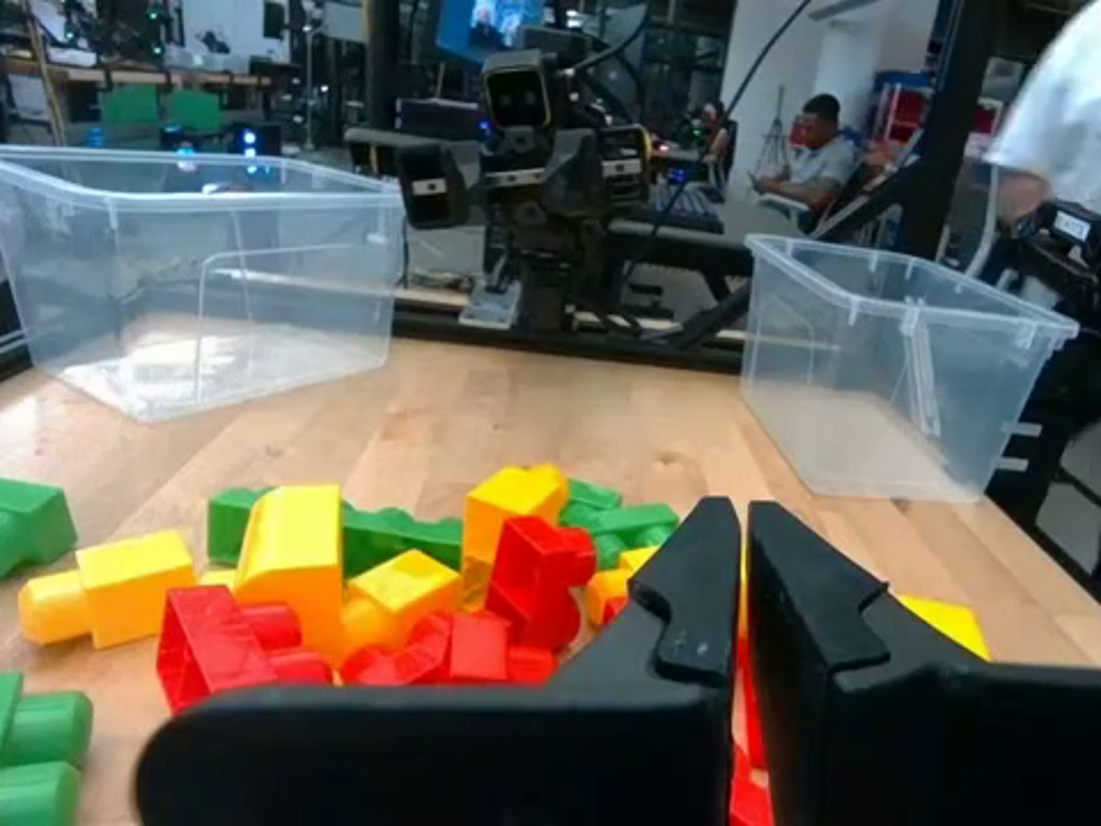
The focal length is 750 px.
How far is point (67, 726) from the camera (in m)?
0.25
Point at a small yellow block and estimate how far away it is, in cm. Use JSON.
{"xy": [292, 538], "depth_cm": 29.7}
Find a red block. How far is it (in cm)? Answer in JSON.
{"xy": [230, 645], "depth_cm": 24.2}
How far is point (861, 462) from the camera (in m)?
0.56
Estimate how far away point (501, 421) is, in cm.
59.6
